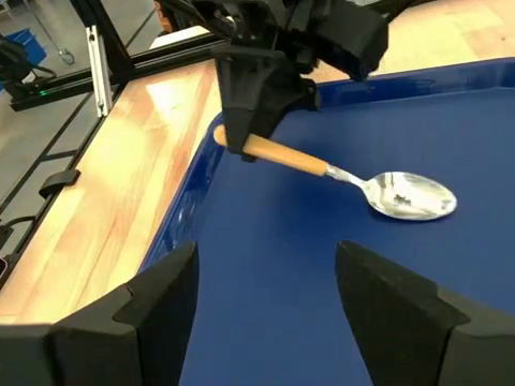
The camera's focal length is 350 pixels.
[request] In this wrist-cam shot, is the blue tray at 468,123 on the left or the right side of the fingers? Answer in a sentence.
[reply] I'd say right.
[request] Which way should the end effector shift to line up with the spoon at 403,194, left or right? Tell me briefly.
[reply] Right.
[request] Looking down the gripper's axis, how far ahead of the tips is the spoon at 403,194? Give it in m. Tell me briefly.
[reply] Roughly 0.157m ahead of the tips.
[request] How far does the camera sit from the blue tray at 468,123? Give it in m. Tell me briefly.
[reply] 0.312m or so.
